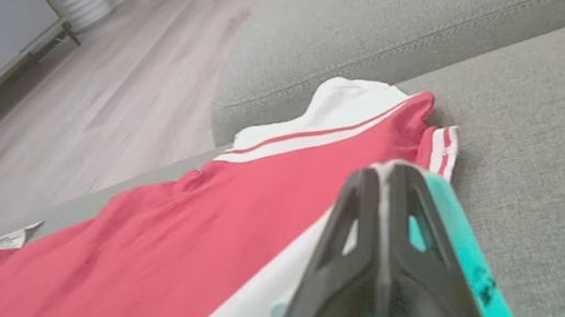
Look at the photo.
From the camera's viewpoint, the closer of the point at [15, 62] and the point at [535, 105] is the point at [535, 105].
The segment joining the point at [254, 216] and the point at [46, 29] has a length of 294 cm.
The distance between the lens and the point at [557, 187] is 22 cm.
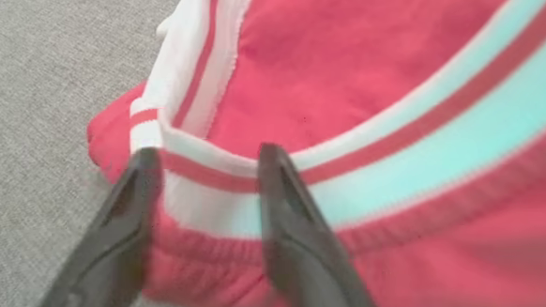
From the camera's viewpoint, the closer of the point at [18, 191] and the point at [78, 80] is the point at [18, 191].
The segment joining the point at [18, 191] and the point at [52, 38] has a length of 9 cm.
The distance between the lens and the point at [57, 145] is 16 cm.
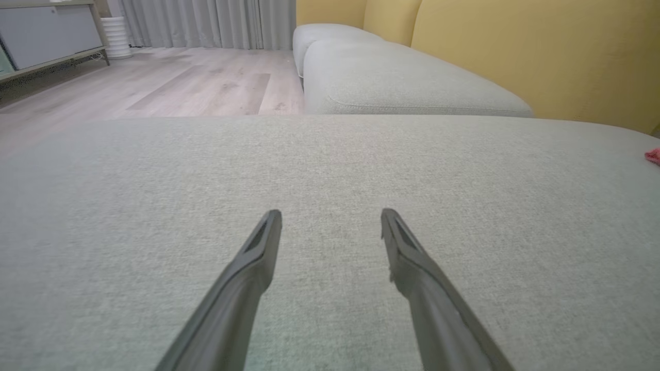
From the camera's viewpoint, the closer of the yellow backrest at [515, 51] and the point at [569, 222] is the point at [569, 222].
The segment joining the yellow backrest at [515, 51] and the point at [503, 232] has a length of 86 cm.
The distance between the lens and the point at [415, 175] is 23 cm.
